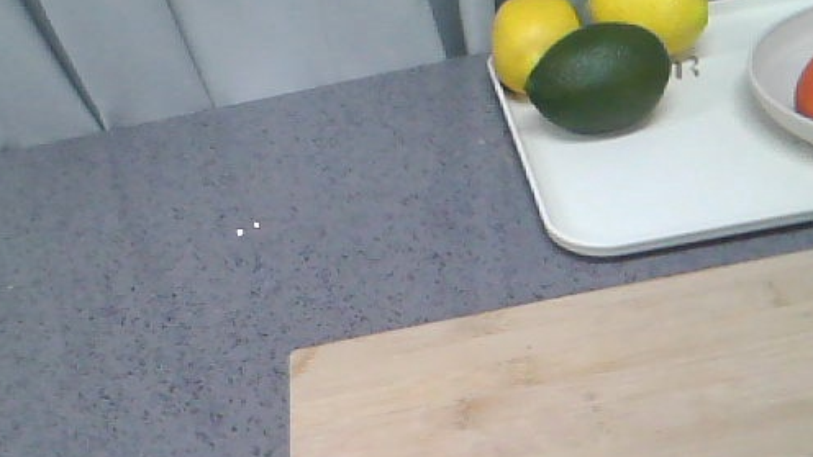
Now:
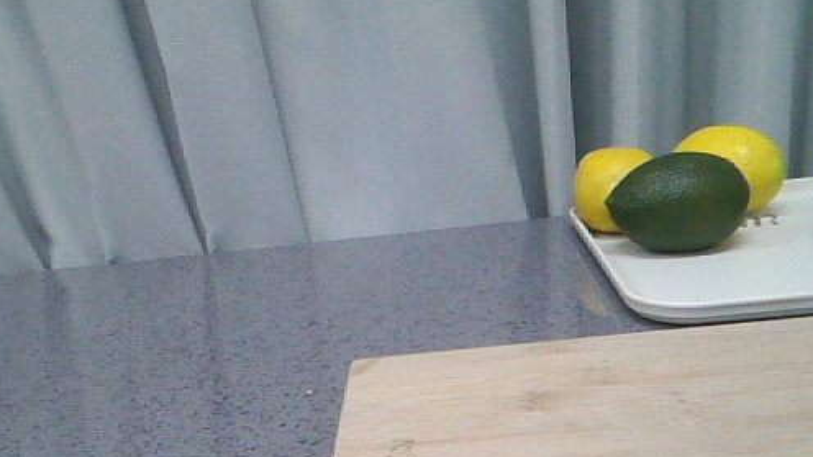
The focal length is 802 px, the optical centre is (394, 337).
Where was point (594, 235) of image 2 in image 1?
[513, 101]
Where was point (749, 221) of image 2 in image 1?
[670, 70]
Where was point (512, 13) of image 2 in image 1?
out of view
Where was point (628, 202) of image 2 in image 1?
[547, 90]
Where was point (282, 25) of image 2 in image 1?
out of view
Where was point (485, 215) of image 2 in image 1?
[399, 60]
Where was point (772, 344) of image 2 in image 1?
[680, 314]
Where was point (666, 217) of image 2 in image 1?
[585, 106]
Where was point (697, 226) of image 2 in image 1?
[616, 114]
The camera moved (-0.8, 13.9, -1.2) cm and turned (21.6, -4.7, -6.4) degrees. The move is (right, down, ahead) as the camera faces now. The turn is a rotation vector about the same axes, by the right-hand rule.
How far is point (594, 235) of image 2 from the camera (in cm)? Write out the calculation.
Same point in image 1: (513, 101)
Lens distortion: small
With the camera's turn undone = (513, 101) rotated by (-21.6, 4.7, 6.4) degrees = (585, 426)
Shift in y = 426 - 235 = 191 px
Pixels from centre = 426 - 337 = 89 px
Depth = (focal length × move down - pixels from centre × move ahead) / shift = (802 × 13.9 - 89 × (-1.2)) / 191 = (11147.8 - (-106.8)) / 191 = 11254.6 / 191 = 58.9 cm
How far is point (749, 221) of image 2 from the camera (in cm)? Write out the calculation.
Same point in image 1: (670, 70)
Lens distortion: small
With the camera's turn undone = (670, 70) rotated by (-21.6, 4.7, 6.4) degrees = (743, 413)
Shift in y = 413 - 221 = 192 px
Pixels from centre = 413 - 337 = 76 px
Depth = (focal length × move down - pixels from centre × move ahead) / shift = (802 × 13.9 - 76 × (-1.2)) / 192 = (11147.8 - (-91.2)) / 192 = 11239 / 192 = 58.5 cm
